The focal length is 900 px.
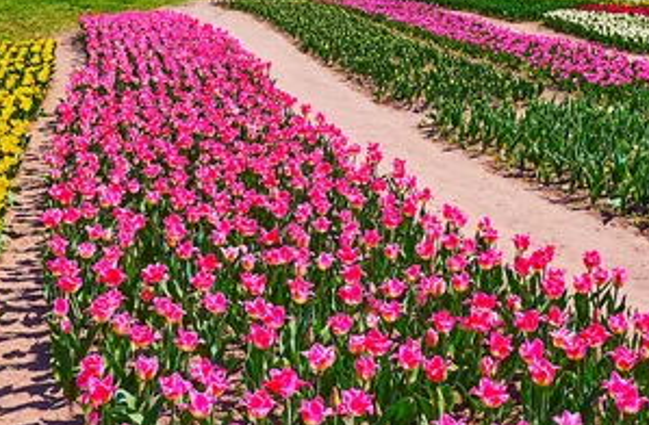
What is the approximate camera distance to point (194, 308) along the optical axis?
6.12 meters

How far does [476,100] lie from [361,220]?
284 inches

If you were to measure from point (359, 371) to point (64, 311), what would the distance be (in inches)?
77.6

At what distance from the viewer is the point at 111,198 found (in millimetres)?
7522

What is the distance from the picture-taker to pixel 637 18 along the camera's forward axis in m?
25.6

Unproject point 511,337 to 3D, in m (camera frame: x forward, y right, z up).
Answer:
(5.47, 1.13, -0.76)

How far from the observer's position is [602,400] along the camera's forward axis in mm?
5251

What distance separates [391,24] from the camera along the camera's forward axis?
24.7 meters

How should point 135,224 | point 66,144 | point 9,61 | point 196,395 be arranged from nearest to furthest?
1. point 196,395
2. point 135,224
3. point 66,144
4. point 9,61

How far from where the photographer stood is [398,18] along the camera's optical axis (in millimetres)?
25066

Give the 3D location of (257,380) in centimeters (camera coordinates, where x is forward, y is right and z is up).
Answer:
(502, -38, -94)

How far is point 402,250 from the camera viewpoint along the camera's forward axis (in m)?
7.12

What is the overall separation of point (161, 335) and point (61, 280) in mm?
742

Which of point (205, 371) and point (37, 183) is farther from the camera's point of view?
point (37, 183)

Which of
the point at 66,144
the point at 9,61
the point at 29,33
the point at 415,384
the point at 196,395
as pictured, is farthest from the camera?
the point at 29,33

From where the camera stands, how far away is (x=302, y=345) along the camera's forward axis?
5.54m

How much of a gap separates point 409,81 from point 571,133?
5.27 m

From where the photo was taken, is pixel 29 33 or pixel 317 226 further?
pixel 29 33

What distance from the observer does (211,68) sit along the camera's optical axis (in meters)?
16.0

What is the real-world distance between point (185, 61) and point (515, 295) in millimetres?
11885

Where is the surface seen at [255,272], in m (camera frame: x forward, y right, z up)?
(6.72, -0.52, -0.45)

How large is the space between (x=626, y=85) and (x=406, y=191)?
851cm

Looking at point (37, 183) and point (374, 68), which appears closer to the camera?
point (37, 183)
